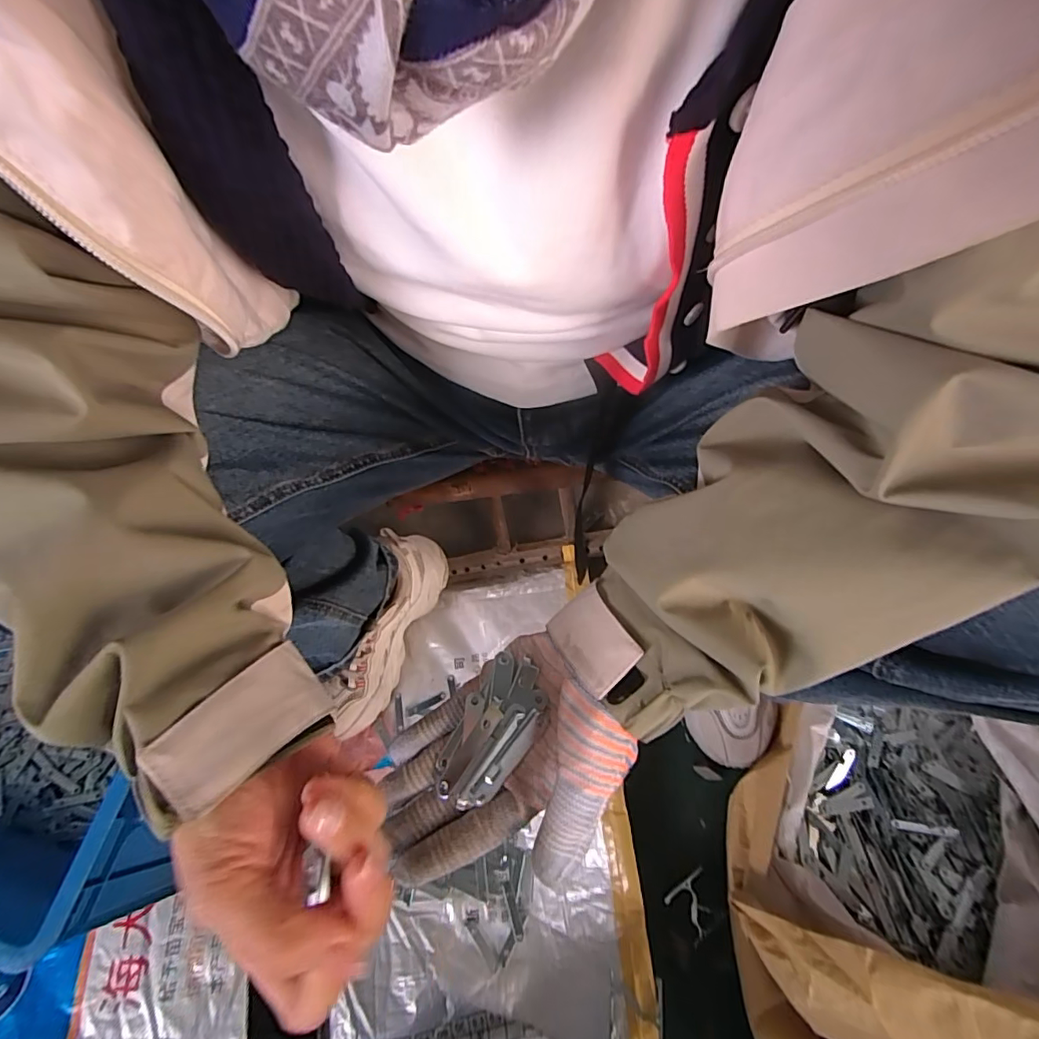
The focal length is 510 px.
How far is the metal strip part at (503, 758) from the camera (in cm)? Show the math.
Endpoints: (533, 707), (458, 809)
Physical span ≈ 6.3 cm
Span in pixels = √((533 - 458)² + (809 - 707)²) = 127 px
Depth = focal length · physical span / span in pixels = 510 · 6.3 / 127 = 25.3 cm
